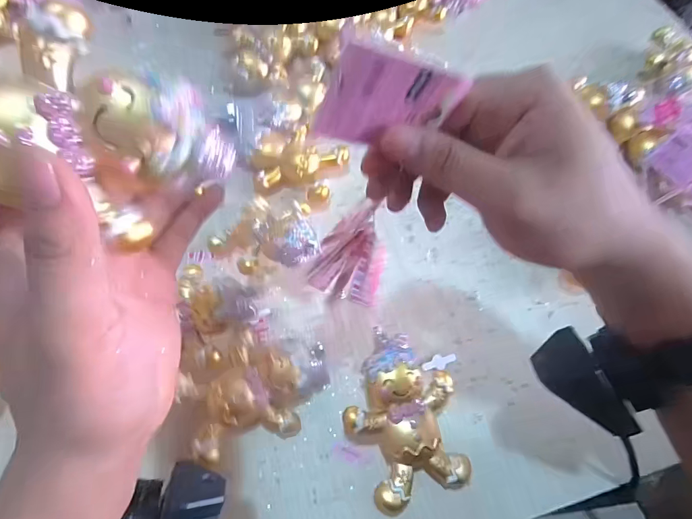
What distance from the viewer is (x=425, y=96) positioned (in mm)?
171

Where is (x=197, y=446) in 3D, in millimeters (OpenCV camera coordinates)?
(-106, 133, 286)

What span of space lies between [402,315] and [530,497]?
0.167m

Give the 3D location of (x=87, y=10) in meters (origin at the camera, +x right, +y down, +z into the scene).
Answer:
(-0.339, -0.327, 0.526)

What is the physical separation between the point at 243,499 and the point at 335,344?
0.134m

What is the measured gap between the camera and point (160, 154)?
143 millimetres

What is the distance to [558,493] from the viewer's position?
0.306m

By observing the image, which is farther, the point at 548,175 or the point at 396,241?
the point at 396,241

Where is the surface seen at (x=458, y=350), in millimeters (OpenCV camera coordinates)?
(99, 80, 352)

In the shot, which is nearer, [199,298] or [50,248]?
[50,248]

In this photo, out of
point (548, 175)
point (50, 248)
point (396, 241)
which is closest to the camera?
point (50, 248)

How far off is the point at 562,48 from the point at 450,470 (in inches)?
21.33

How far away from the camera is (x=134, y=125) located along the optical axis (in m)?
0.139

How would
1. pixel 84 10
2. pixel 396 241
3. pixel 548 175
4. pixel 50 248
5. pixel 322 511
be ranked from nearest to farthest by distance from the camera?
pixel 50 248 → pixel 548 175 → pixel 322 511 → pixel 396 241 → pixel 84 10

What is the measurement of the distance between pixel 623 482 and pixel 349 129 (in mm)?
338

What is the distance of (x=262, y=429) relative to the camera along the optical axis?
1.030 ft

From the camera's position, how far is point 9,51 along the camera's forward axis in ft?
1.630

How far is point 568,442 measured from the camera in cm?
32.1

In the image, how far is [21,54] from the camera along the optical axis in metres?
0.497

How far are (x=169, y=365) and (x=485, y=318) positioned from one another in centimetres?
27.4

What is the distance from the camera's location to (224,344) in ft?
1.025

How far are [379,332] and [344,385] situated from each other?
0.059 meters
